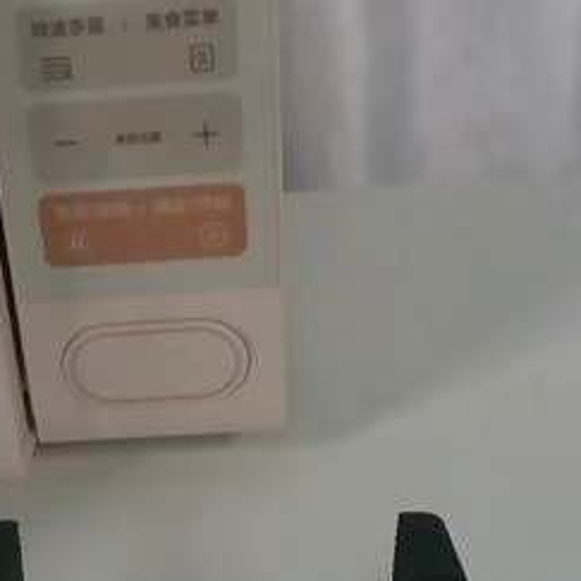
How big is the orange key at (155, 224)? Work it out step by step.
Actual span ≈ 5.9 cm
Edge pixels: (42, 233), (245, 218)
Span in the image = √((245 − 42)² + (233 − 218)²) = 204 px
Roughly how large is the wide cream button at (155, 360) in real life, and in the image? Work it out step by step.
Actual span ≈ 5.8 cm
Edge pixels: (63, 365), (249, 356)
Span in the image = √((249 − 63)² + (365 − 356)²) = 186 px
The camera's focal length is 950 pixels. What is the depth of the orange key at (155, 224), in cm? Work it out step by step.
Depth = focal length × actual span ÷ span in the image = 950 × 5.9 ÷ 204 = 27.5 cm
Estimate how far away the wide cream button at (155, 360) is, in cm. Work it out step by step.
Depth = focal length × actual span ÷ span in the image = 950 × 5.8 ÷ 186 = 29.6 cm
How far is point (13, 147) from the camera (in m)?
0.263
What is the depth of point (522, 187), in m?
0.499
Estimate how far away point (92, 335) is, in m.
0.289
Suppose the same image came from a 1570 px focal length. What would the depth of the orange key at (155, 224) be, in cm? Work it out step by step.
Depth = focal length × actual span ÷ span in the image = 1570 × 5.9 ÷ 204 = 45.4 cm
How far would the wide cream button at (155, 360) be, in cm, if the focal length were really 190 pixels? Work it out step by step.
Depth = focal length × actual span ÷ span in the image = 190 × 5.8 ÷ 186 = 5.9 cm
